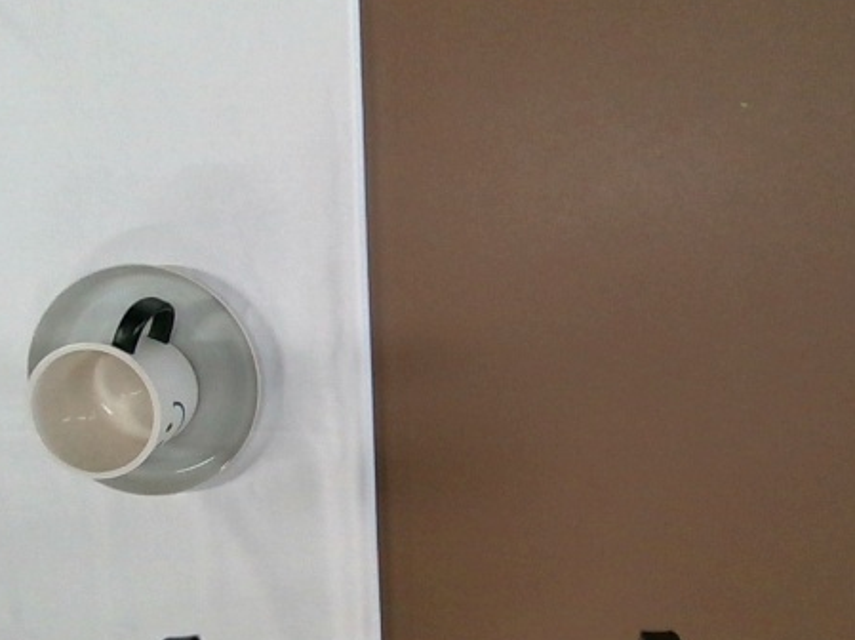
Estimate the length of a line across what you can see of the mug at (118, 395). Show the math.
True span ≈ 11.2 cm
Edges: (42, 440), (183, 357)
Span in pixels = √((183 - 42)² + (440 - 357)²) = 164 px
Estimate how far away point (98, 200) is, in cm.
57.4
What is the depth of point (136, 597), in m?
0.629
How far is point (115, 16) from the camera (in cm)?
55.0
